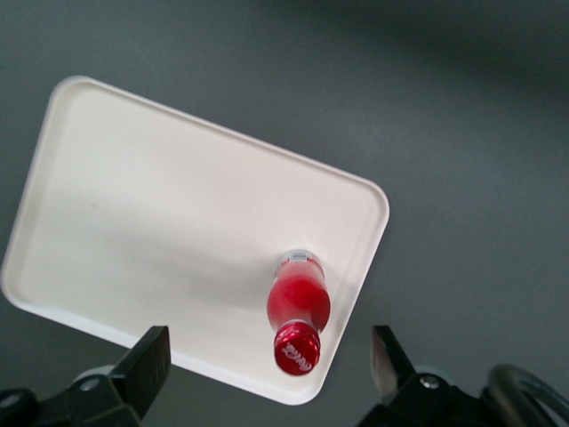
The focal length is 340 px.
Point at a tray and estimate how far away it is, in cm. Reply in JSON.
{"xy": [133, 231], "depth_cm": 37.1}
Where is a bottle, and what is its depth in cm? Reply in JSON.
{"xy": [299, 311], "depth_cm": 23.0}
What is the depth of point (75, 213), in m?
0.369
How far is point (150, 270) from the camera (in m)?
0.375
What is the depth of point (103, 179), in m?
0.366
